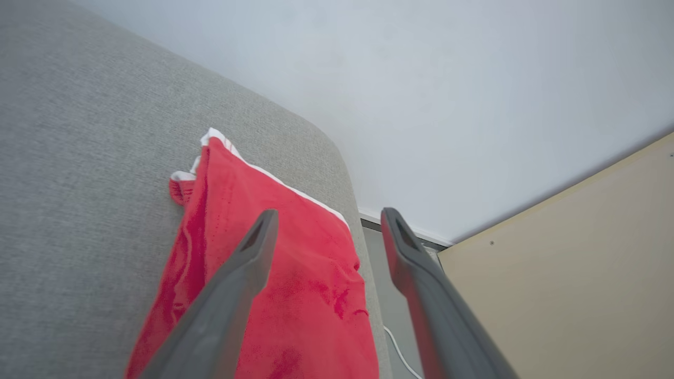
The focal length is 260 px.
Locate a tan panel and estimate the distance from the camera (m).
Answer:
(579,263), 0.588 m

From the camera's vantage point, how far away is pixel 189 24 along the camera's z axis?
0.348 m

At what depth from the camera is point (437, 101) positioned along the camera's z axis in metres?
0.492

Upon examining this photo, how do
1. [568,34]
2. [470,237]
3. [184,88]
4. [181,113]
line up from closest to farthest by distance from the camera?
[181,113] < [184,88] < [568,34] < [470,237]

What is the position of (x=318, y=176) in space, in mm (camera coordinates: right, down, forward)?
(-23, -39, 302)

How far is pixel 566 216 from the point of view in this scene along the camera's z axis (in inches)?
25.44

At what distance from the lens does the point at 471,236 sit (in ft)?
2.787

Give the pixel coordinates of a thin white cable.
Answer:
(401, 357)

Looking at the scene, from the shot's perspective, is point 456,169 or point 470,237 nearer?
point 456,169

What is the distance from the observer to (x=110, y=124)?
169 mm

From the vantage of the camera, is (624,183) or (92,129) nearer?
(92,129)

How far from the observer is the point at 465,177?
64.4 centimetres

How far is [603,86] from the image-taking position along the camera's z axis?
1.575ft

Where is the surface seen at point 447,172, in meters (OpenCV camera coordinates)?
(0.268, -0.090, 0.626)

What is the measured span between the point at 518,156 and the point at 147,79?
2.319 ft

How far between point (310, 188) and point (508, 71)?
1.478 feet

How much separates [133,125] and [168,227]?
8.7 centimetres

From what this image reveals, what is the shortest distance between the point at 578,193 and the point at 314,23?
74.7 centimetres

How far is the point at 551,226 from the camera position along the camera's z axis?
0.667 meters
